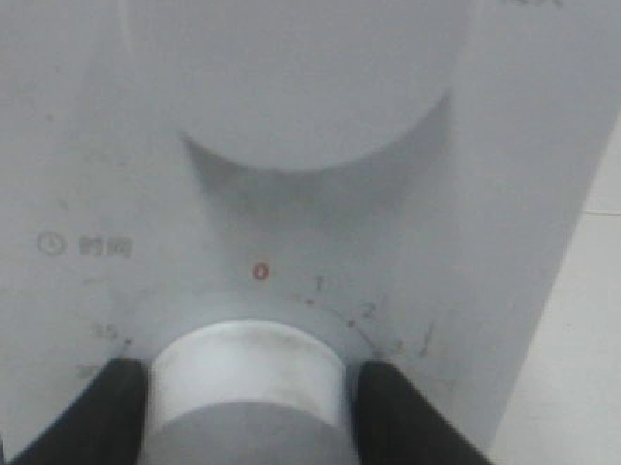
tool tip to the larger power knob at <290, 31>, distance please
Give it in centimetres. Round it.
7
